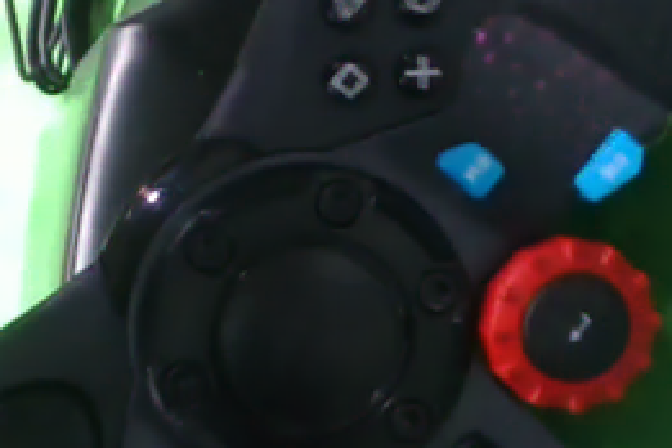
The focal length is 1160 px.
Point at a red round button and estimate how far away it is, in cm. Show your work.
Position in the image: (570, 315)
Opposite edges: (504, 266), (632, 382)
Size in the image = √((632 − 504)² + (382 − 266)²) = 173 px
Physical size ≈ 3.7 cm
Depth = focal length × physical size / size in the image = 1160 × 3.7 / 173 = 24.8 cm
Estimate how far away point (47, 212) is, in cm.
52.6
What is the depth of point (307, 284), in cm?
23.7
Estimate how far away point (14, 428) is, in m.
0.24
